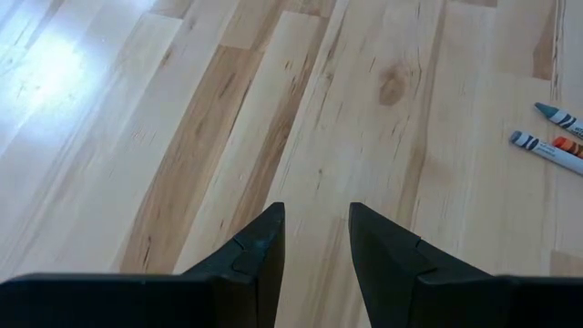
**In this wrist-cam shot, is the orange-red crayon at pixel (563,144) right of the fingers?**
Yes.

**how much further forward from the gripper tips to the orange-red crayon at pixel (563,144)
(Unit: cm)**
9.4 centimeters.

